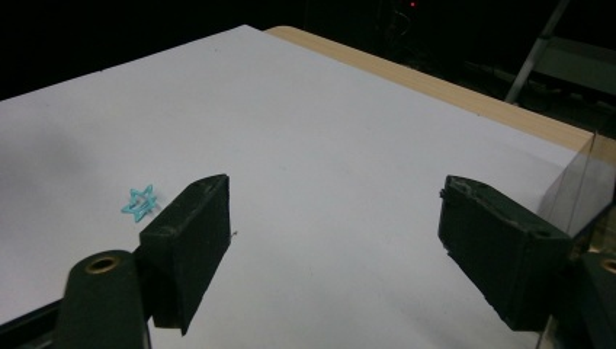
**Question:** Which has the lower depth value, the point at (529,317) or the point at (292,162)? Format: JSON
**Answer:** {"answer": "point at (529,317)"}

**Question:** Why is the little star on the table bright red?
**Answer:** It isn't red; it's light blue.

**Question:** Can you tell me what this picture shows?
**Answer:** A robot gripper's two dark jaws are open over a table with a white surface, where a small light-blue star-shaped object lies to the left.

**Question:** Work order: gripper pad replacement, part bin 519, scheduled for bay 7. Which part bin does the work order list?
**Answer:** Bin 519.

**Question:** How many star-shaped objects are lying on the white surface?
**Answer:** Just one.

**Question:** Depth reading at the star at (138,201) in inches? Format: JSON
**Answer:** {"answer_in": 9.9}

